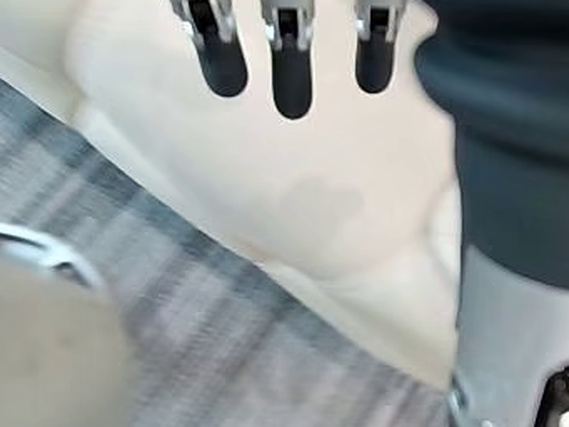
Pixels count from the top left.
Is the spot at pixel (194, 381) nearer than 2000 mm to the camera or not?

yes

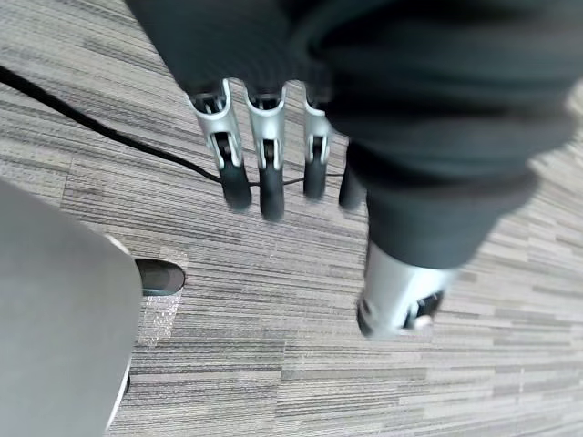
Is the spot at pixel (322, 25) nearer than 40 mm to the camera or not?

no

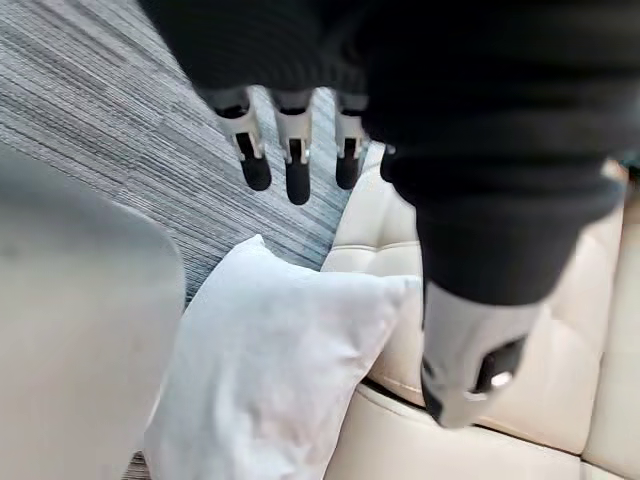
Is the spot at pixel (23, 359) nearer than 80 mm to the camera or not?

no

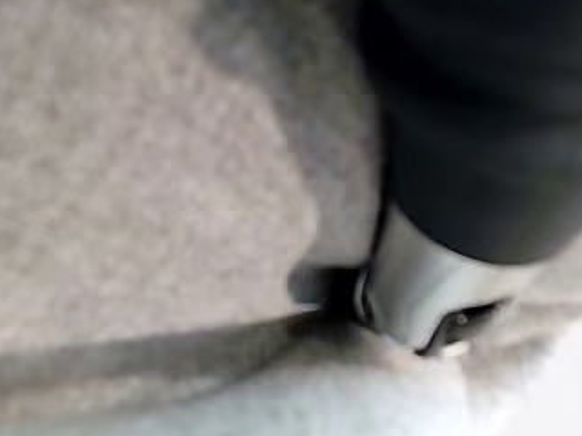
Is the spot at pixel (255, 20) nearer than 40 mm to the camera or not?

no

